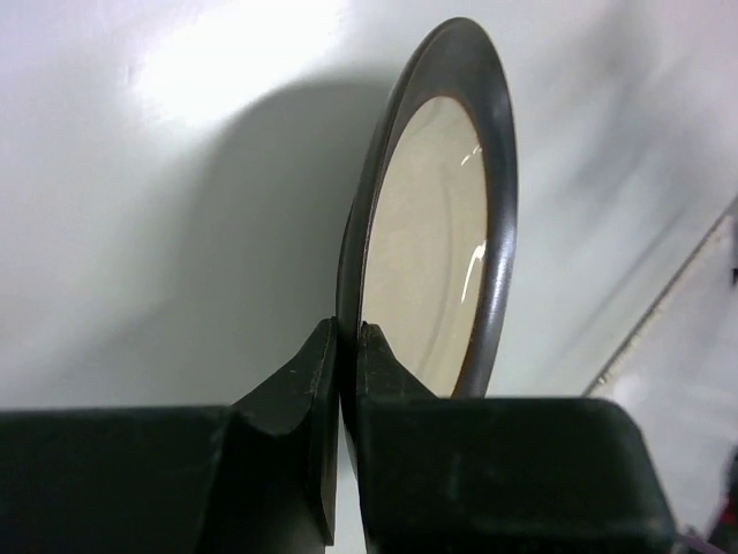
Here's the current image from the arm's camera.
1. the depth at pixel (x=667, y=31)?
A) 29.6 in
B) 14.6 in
B)
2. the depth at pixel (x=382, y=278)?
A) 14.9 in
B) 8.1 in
B)
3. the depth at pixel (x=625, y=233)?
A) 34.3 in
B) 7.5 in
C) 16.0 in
C)
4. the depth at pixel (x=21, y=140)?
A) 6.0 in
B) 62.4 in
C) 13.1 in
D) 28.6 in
A)
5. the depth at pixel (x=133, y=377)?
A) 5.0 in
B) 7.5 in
B)
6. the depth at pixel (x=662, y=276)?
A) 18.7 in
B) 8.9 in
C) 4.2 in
A)
